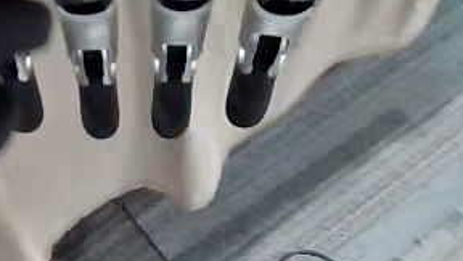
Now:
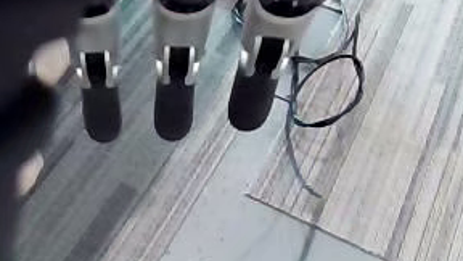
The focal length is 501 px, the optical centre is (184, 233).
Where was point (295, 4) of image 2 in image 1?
on the gripper
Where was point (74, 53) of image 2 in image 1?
moved
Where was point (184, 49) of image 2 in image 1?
on the gripper
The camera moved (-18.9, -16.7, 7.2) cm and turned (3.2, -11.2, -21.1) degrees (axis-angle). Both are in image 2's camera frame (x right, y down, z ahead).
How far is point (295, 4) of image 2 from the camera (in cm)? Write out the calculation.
Match in image 1: it moves with the camera, so can't triangulate
Depth ≈ 6.6 cm
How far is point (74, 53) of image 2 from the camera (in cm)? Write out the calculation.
Match in image 1: it moved, so can't triangulate
Depth ≈ 14.8 cm
